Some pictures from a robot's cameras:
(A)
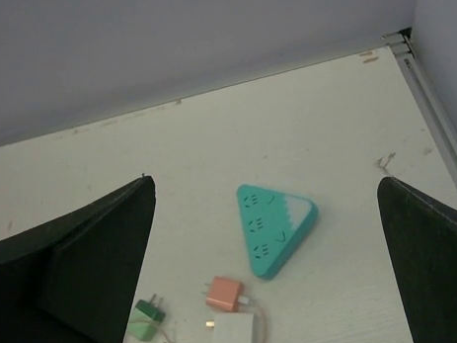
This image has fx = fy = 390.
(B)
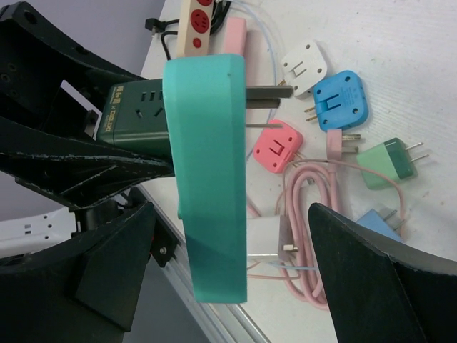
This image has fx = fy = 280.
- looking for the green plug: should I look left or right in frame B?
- right
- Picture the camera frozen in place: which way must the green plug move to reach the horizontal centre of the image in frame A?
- right
